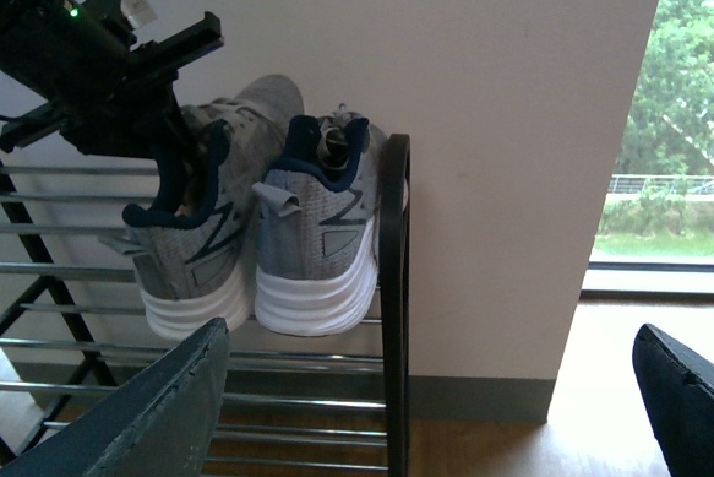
Question: Tell me how much farther the gripper must advance to line up with the sneaker at pixel x=316, y=272. No need to be exact. Tell me briefly.
Answer: Roughly 16 centimeters.

Question: If I wanted my jaws lined up with the sneaker at pixel x=316, y=272, how far would I slide sideways? No need to be exact. Tell me briefly.
Answer: Roughly 5 centimeters to the left for the sneaker at pixel x=316, y=272.

